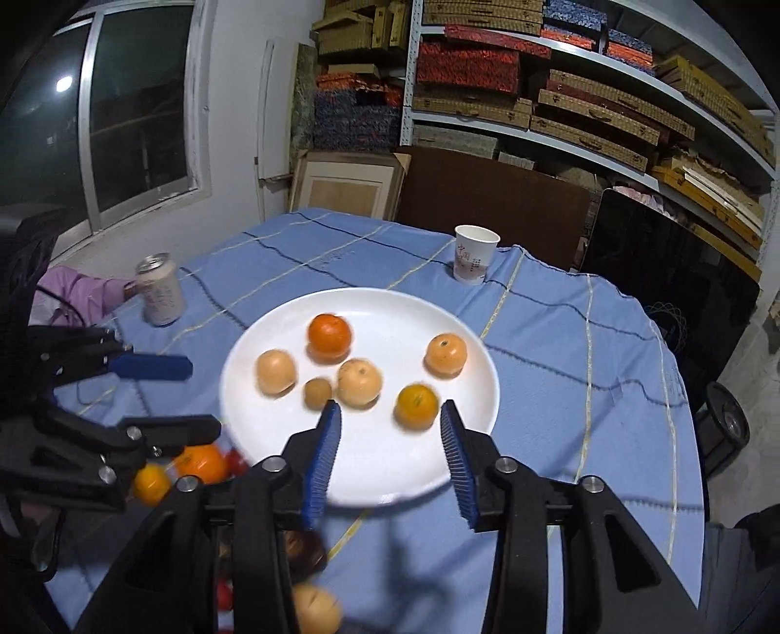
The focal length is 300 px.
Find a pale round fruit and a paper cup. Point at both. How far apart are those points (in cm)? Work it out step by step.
Pale round fruit: at (274, 370), depth ≈ 25.2 cm
Paper cup: at (475, 243), depth ≈ 42.6 cm
Offset across the image ≈ 28.5 cm
Depth offset = 42.6 − 25.2 = 17.4 cm
Distance = √(offset across the image² + depth offset²) = √(28.5² + 17.4²) = 33.4 cm
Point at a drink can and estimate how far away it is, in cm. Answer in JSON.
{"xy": [155, 278], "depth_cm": 29.8}
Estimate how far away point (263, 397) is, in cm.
26.2
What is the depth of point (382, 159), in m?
1.245
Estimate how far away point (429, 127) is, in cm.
114.7
